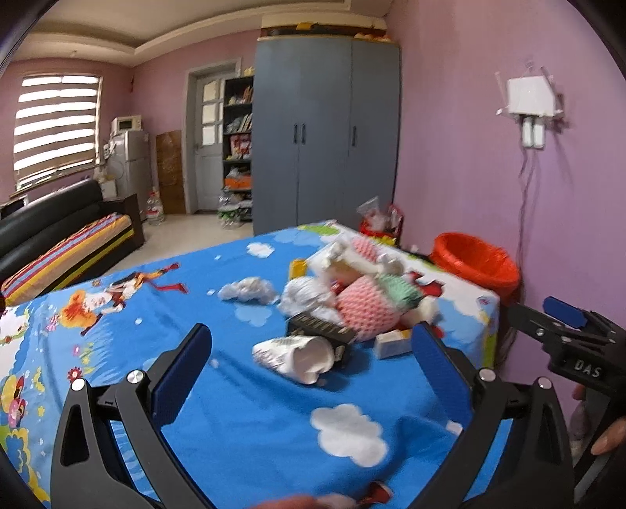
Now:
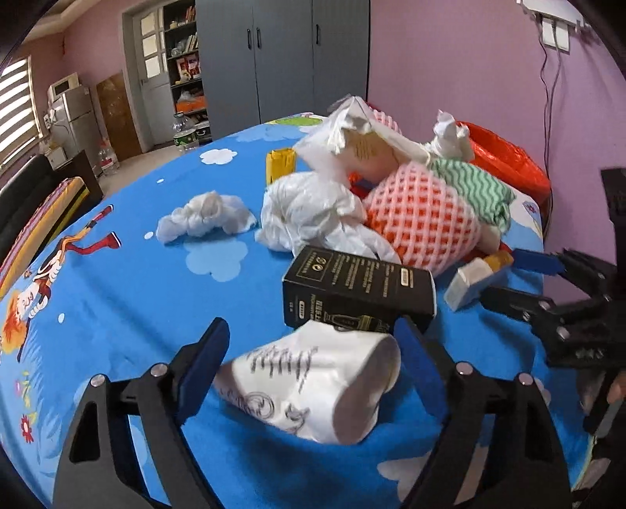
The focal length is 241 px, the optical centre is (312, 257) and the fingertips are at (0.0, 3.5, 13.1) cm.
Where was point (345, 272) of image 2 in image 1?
[314, 323]
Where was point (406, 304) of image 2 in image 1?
[336, 340]
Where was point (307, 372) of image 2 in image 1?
[286, 345]
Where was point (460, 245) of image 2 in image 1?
[381, 322]
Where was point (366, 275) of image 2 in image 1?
[323, 326]
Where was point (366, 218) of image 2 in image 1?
[335, 304]
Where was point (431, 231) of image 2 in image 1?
[364, 313]
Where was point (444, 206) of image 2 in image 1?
[370, 300]
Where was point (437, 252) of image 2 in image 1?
[367, 324]
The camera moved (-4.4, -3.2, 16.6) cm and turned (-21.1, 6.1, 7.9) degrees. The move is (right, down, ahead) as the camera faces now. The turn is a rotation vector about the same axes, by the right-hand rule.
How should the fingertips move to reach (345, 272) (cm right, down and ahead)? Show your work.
In image 1: (314, 323)
Lens distortion: small
With the camera's turn undone = (314, 323) rotated by (21.1, -6.1, -7.9) degrees = (291, 234)
Parallax in x = 291 - 345 = -54 px
Pixels from centre = 291 - 312 = -21 px
Depth = (focal length * move right - pixels from centre * move ahead) / parallax = (241 * (-4.4) - (-21) * 16.6) / (-54) = (-1060.4 - (-348.6)) / (-54) = -711.8 / (-54) = 13.2 cm
Right of the camera = (x - centre x) * depth / focal length = (345 - 312) * 13.2 / 241 = 1.8 cm
Down from the camera = (y - centre y) * depth / focal length = (272 - 257) * 13.2 / 241 = 0.8 cm
Offset = (right, down, depth) - fingertips = (1.8, 0.8, 13.2) - (0.0, 3.5, 13.1) = (1.8, -2.7, 0.1) cm
Would closing now pinch that exact spot? no
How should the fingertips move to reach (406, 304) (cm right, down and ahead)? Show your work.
In image 1: (336, 340)
Lens distortion: small
With the camera's turn undone = (336, 340) rotated by (21.1, -6.1, -7.9) degrees = (314, 246)
Parallax in x = 314 - 406 = -92 px
Pixels from centre = 314 - 312 = 2 px
Depth = (focal length * move right - pixels from centre * move ahead) / parallax = (241 * (-4.4) - 2 * 16.6) / (-92) = (-1060.4 - 33.2) / (-92) = -1093.6 / (-92) = 11.9 cm
Right of the camera ~ 4.9 cm
Down from the camera ~ 2.5 cm
Offset = (right, down, depth) - fingertips = (4.9, 2.5, 11.9) - (0.0, 3.5, 13.1) = (4.9, -1.0, -1.2) cm
Would closing now pinch that exact spot? maybe
